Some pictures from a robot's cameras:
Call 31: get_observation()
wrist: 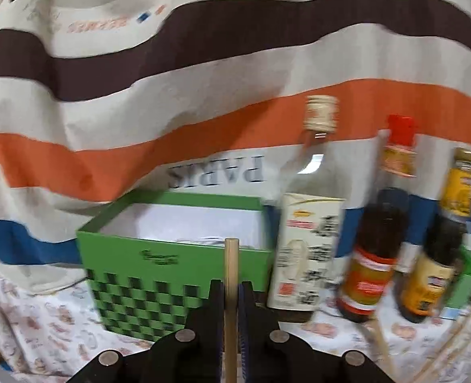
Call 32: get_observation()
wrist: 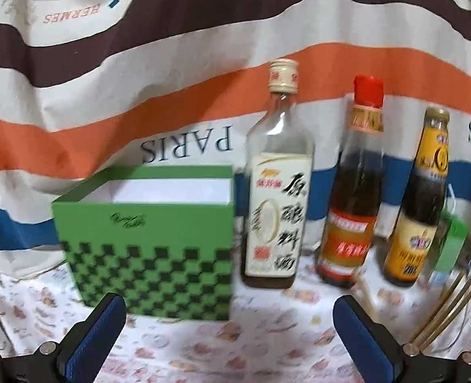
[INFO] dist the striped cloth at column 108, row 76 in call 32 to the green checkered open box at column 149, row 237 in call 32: 0.163 metres
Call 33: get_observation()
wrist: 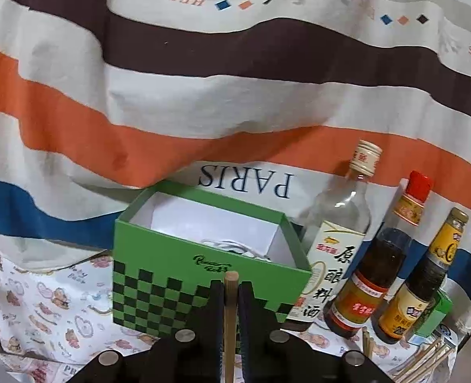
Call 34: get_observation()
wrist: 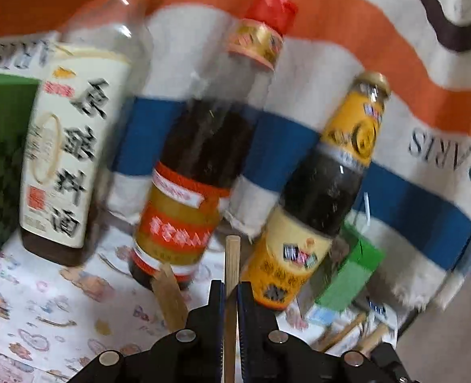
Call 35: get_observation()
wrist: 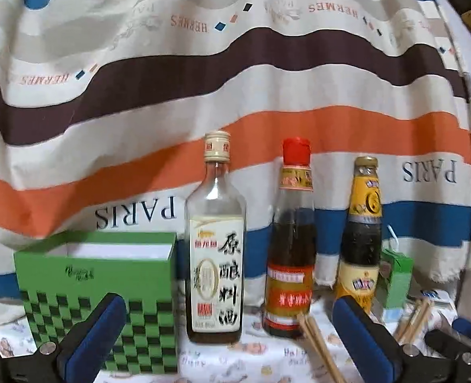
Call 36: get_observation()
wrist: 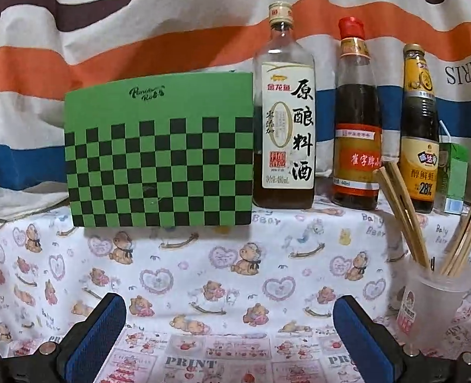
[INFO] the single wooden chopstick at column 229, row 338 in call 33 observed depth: 0.122 metres
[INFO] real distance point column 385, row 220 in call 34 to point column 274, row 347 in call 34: 0.268 metres
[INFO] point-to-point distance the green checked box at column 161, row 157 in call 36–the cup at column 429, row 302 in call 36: 0.309 metres
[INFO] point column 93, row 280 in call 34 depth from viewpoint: 0.161 metres
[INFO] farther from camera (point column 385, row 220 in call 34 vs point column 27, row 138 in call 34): point column 385, row 220 in call 34
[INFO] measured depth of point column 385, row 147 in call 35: 0.333 metres
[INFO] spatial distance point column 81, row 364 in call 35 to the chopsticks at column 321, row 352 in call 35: 0.252 metres
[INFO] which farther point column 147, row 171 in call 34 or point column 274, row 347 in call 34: point column 147, row 171 in call 34
